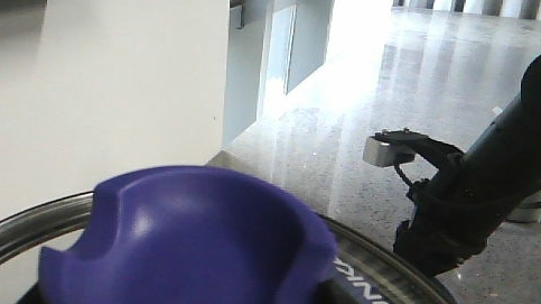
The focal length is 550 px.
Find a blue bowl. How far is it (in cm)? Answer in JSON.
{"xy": [196, 266], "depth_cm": 12.4}
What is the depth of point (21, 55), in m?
0.44
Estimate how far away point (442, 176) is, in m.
0.51
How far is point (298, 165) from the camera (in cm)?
82.3
